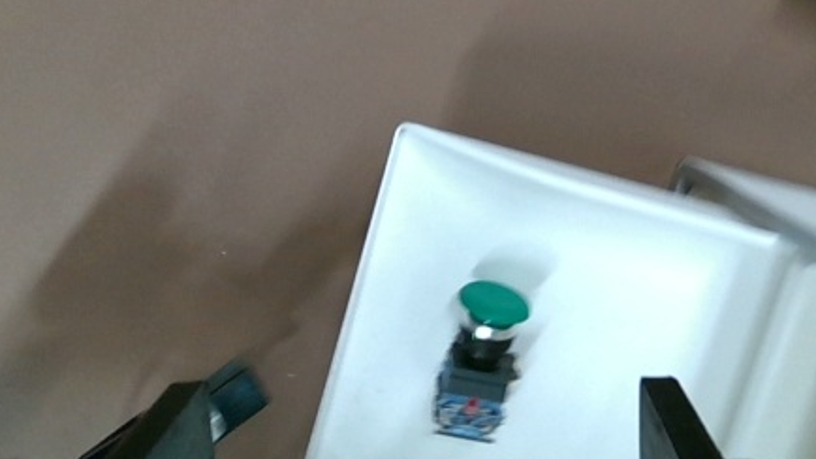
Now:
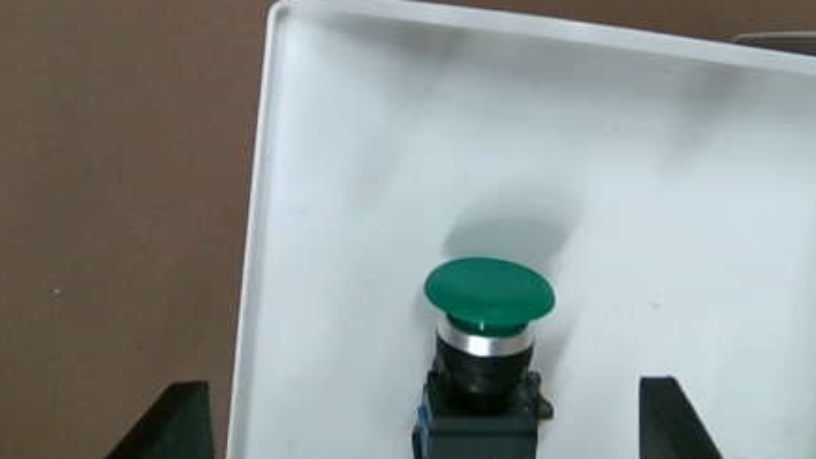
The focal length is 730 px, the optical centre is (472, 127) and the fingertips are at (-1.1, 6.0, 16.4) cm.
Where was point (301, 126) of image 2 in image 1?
[404, 195]
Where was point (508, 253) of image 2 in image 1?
[509, 282]
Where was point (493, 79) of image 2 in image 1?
[518, 185]
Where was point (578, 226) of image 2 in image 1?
[553, 273]
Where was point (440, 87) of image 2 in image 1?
[487, 185]
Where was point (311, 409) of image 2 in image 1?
[381, 351]
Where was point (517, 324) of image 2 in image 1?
[507, 324]
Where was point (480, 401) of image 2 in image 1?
[479, 363]
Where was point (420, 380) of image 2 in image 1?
[447, 346]
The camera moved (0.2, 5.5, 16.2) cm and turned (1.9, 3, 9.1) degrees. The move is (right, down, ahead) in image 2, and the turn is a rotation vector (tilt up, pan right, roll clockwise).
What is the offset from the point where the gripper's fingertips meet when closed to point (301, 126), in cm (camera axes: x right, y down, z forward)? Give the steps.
Match in image 1: (404, 195)
Lens distortion: small
With the camera's turn undone = (404, 195) rotated by (-1.9, -3, -9.1) degrees = (379, 233)
Parallax in y = 233 − 126 = 107 px
Pixels from centre = 233 − 127 = 106 px
Depth = (focal length × move down − pixels from centre × move ahead) / parallax = (730 × 5.5 − 106 × 16.2) / 107 = (4015 − 1717.2) / 107 = 2297.8 / 107 = 21.5 cm
Right of the camera = (x − centre x) × depth / focal length = (301 − 472) × 21.5 / 730 = -5.0 cm
Down from the camera = (y − centre y) × depth / focal length = (126 − 127) × 21.5 / 730 = 0.0 cm
From the fingertips = (right, down, depth) − fingertips = (-5.0, 0.0, 21.5) − (-1.1, 6.0, 16.4) = (-3.9, -6.0, 5.1) cm
Would the fingertips close on that exact spot? no
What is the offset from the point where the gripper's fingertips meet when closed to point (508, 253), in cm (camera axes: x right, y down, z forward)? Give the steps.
Match in image 1: (509, 282)
Lens distortion: small
With the camera's turn undone = (509, 282) rotated by (-1.9, -3, -9.1) degrees = (497, 302)
Parallax in y = 302 − 253 = 49 px
Pixels from centre = 302 − 127 = 175 px
Depth = (focal length × move down − pixels from centre × move ahead) / parallax = (730 × 5.5 − 175 × 16.2) / 49 = (4015 − 2835) / 49 = 1180 / 49 = 24.1 cm
Right of the camera = (x − centre x) × depth / focal length = (508 − 472) × 24.1 / 730 = 1.2 cm
Down from the camera = (y − centre y) × depth / focal length = (253 − 127) × 24.1 / 730 = 4.2 cm
From the fingertips = (right, down, depth) − fingertips = (1.2, 4.2, 24.1) − (-1.1, 6.0, 16.4) = (2.3, -1.8, 7.7) cm
Would the fingertips close on that exact spot? no
